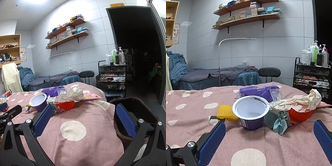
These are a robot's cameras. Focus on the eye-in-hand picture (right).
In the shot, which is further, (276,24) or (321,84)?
(276,24)

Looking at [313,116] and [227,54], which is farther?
[227,54]

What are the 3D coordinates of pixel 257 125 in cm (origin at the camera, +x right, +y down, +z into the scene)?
(1.8, 10.3, 25.1)

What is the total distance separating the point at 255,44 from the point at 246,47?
15.9cm

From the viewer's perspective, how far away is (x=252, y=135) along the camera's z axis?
0.786 ft

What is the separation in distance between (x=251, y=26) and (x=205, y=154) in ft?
5.844

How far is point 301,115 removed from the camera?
24.4 centimetres

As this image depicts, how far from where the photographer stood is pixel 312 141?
6.46 inches

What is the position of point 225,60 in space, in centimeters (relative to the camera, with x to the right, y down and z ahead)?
(-44.9, -41.5, 197.5)

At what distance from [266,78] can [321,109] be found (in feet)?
4.149

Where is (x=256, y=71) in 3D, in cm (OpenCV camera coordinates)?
(10.2, -16.4, 146.4)

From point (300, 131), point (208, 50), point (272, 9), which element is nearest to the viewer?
point (300, 131)

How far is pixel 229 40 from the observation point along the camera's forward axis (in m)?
1.850

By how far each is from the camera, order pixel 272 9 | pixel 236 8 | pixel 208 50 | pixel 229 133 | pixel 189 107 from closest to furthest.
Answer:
pixel 229 133
pixel 189 107
pixel 272 9
pixel 236 8
pixel 208 50

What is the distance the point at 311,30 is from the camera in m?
1.151

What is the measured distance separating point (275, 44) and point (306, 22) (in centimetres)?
55.6

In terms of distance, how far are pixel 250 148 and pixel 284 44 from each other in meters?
1.449

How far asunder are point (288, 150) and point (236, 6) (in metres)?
1.983

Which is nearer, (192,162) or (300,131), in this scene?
(192,162)

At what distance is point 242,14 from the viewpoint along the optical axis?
1433mm

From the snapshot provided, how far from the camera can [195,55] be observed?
8.074 ft

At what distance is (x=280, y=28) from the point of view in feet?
4.471

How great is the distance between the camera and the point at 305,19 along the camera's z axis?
114.6cm
